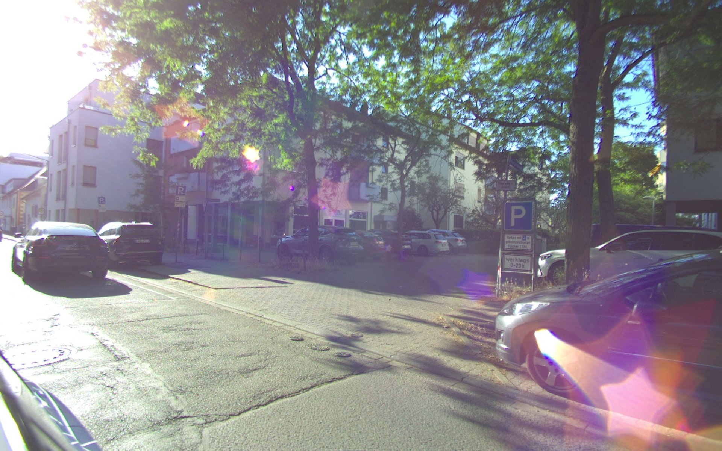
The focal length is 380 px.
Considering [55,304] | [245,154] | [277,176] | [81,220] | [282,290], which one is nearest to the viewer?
[55,304]

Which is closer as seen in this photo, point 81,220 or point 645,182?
point 645,182

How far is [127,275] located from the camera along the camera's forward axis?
14.2 metres

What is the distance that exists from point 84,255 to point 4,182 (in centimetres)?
9014

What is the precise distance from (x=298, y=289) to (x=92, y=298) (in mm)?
4802

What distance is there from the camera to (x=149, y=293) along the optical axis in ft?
32.8

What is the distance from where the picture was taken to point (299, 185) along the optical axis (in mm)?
20220

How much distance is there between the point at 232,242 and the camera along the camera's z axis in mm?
23837

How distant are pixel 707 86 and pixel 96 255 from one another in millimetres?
11981

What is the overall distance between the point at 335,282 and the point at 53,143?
35121mm

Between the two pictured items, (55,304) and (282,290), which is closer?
(55,304)

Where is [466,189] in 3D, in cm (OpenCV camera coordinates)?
(1067, -324, 3621)

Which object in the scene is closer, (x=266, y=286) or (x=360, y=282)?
(x=266, y=286)

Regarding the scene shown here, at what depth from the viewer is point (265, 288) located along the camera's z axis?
1061cm

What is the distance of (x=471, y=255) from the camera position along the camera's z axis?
26.7 metres

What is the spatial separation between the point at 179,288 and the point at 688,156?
64.0 ft

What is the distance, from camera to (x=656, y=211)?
21.9 metres

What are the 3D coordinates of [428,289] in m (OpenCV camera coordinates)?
(2.10, 1.84, 10.76)

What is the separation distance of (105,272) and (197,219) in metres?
19.1

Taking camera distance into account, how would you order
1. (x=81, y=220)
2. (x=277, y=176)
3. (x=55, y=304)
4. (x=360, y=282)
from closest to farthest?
(x=55, y=304) → (x=360, y=282) → (x=277, y=176) → (x=81, y=220)

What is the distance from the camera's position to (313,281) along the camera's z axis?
12072 mm

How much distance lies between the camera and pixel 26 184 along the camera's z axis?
61906 mm

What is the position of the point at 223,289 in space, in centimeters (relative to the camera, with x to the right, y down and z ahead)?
(-364, 178, 1040)
